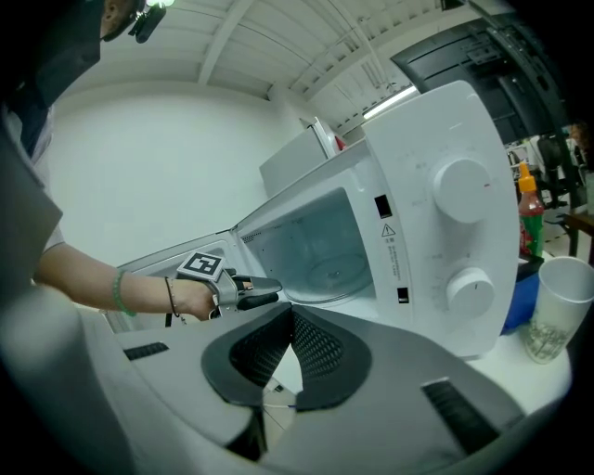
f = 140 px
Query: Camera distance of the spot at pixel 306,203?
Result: 18.9 centimetres
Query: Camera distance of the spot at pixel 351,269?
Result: 34.8 centimetres
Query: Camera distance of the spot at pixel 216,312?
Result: 18.2 centimetres
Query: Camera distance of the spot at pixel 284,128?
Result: 154.7 centimetres
